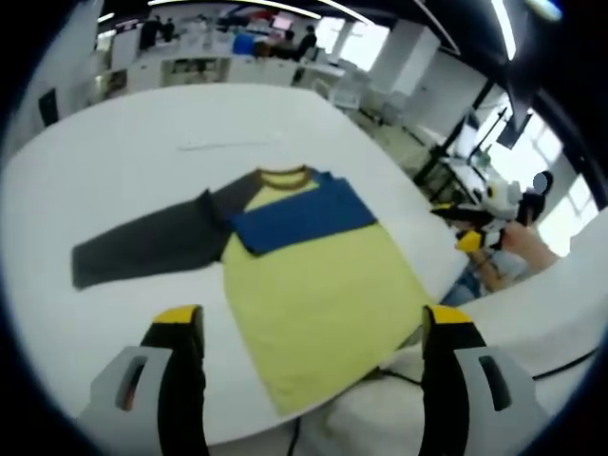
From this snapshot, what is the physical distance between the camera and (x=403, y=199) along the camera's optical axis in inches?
23.02

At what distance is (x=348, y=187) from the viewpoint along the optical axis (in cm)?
50.2

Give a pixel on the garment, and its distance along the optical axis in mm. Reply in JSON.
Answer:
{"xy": [304, 256], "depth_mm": 340}

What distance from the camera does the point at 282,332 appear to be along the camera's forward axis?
0.821 feet

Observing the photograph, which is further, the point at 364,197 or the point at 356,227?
the point at 364,197

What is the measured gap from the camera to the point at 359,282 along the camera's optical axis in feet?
1.130

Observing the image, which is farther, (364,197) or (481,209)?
(364,197)

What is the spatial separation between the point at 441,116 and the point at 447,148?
4013mm

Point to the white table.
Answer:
(123, 161)

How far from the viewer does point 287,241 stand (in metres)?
0.346

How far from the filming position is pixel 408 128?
13.762ft

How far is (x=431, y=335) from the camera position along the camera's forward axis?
7.2 cm

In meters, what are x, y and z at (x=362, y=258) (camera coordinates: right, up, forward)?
(0.098, -0.070, 0.381)

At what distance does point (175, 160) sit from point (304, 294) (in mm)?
402

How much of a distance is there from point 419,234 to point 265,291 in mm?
435

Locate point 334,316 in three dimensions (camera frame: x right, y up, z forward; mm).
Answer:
(36, -147, 290)

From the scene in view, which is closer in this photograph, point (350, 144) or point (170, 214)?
point (170, 214)

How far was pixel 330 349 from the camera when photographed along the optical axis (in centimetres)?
25.4

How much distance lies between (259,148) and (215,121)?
0.666 ft
